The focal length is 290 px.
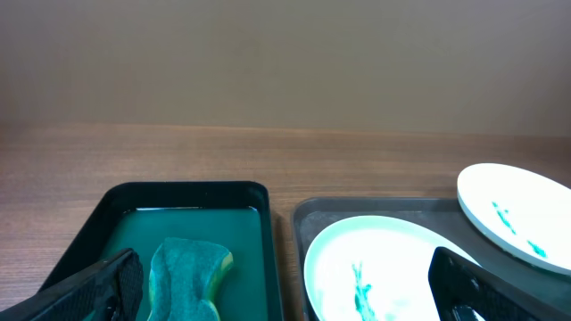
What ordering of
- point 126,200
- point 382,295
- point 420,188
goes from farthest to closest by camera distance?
point 420,188, point 126,200, point 382,295

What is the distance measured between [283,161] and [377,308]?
0.285 metres

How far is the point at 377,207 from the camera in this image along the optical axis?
0.397 meters

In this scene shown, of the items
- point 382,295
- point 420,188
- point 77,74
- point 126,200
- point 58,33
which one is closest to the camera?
point 382,295

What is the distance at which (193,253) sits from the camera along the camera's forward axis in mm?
272

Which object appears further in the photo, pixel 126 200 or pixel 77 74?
pixel 77 74

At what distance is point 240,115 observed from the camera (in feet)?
1.977

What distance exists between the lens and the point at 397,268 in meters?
0.309

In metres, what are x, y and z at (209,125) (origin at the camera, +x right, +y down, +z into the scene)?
(-0.161, -0.075, 0.609)

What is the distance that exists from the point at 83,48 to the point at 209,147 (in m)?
0.284

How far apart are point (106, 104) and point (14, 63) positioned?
0.156 m

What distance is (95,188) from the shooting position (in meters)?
0.402

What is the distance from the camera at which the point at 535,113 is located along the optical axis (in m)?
0.663

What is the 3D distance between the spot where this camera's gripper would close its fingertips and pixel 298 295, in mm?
207

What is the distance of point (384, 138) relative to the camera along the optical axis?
61.6cm

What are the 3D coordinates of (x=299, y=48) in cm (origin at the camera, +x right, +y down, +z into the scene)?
(2.5, -21.1, 54.3)

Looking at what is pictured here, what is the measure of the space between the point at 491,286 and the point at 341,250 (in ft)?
0.863

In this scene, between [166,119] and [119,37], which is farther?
[166,119]

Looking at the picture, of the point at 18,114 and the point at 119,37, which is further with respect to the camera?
the point at 18,114

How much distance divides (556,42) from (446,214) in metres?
0.486

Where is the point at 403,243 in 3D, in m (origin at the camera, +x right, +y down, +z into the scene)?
(0.137, 0.097, 0.336)

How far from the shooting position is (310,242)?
0.339m

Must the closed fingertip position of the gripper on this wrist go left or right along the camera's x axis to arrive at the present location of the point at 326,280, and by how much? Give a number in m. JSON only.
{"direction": "right", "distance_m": 0.042}

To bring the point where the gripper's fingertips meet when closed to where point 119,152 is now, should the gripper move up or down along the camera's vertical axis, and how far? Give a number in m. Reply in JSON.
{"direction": "up", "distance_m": 0.049}

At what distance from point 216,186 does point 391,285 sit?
22.4 cm

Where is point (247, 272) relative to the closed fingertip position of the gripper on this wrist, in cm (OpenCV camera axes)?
(-3.8, 7.9, 19.8)

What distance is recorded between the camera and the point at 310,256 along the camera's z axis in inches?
11.60
